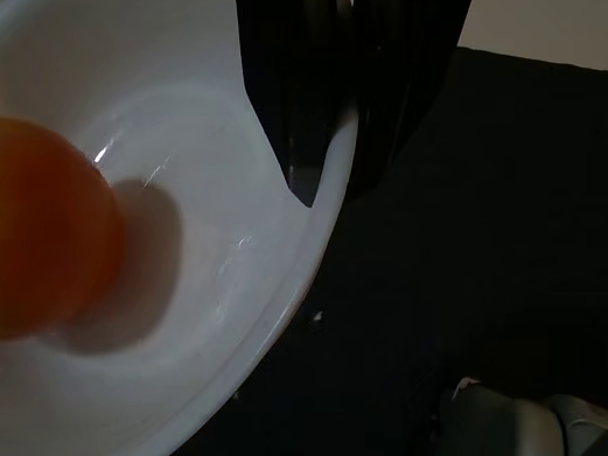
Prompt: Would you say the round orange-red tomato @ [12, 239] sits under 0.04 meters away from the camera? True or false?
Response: False.

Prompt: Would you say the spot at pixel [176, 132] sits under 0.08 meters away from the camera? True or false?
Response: False.

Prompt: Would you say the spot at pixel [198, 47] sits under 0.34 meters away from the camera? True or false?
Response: True.

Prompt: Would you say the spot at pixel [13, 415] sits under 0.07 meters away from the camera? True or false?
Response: False.

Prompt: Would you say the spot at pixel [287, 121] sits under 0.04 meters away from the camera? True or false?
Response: False.

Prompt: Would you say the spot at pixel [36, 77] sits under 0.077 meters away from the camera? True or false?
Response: False.

